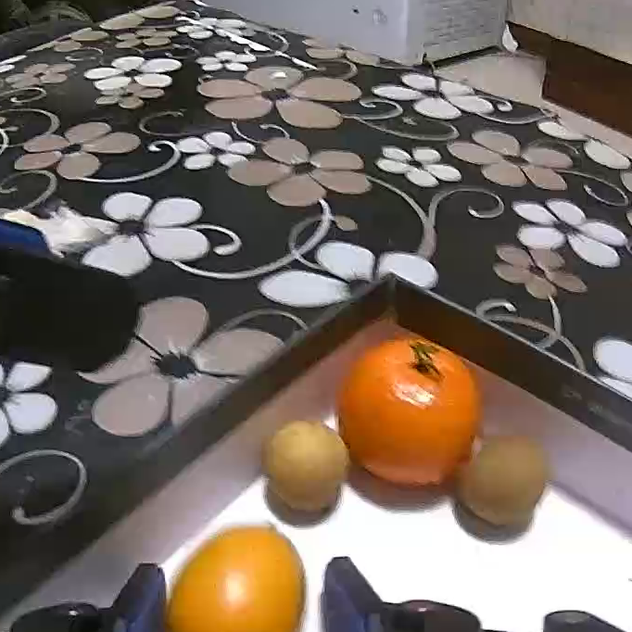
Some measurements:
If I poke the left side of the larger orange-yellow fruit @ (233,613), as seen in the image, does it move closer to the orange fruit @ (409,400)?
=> yes
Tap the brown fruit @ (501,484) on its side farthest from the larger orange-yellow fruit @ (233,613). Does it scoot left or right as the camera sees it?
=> left
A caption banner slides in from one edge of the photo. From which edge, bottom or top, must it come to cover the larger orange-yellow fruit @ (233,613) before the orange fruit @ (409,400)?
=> bottom
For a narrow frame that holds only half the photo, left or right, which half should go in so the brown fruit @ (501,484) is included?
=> right
